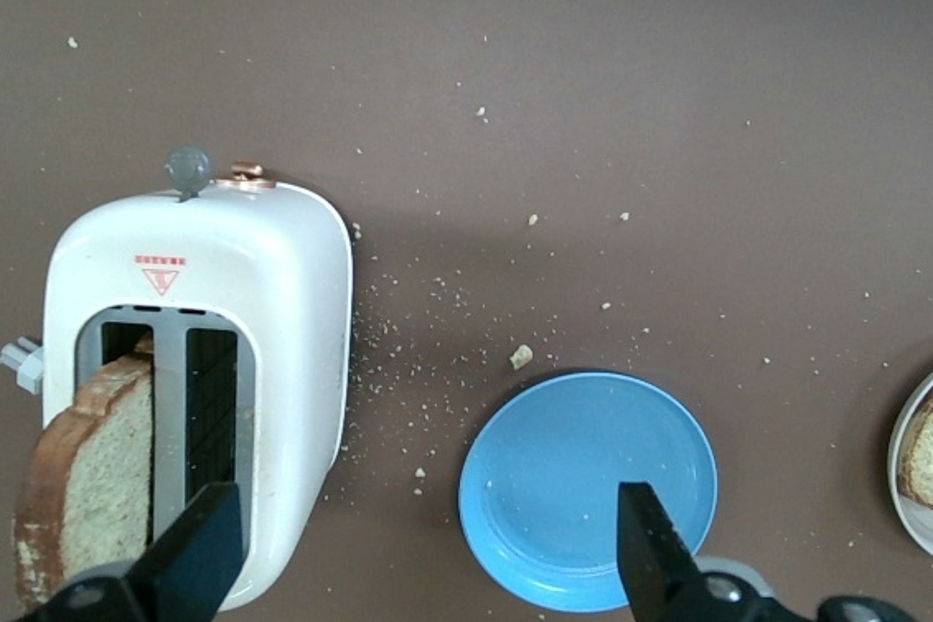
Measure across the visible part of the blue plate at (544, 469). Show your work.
Physical size ~ 19.7 cm
Edges: (484, 565), (689, 412)
Size in pixels = sqrt((689 - 484)**2 + (565 - 412)**2) = 256 px
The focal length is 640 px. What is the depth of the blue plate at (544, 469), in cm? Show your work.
Depth = focal length * physical size / size in pixels = 640 * 19.7 / 256 = 49.2 cm
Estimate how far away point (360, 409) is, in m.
0.492
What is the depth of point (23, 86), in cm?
44.3
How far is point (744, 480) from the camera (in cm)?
51.4
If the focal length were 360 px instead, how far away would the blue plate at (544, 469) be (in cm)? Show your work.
Depth = focal length * physical size / size in pixels = 360 * 19.7 / 256 = 27.7 cm
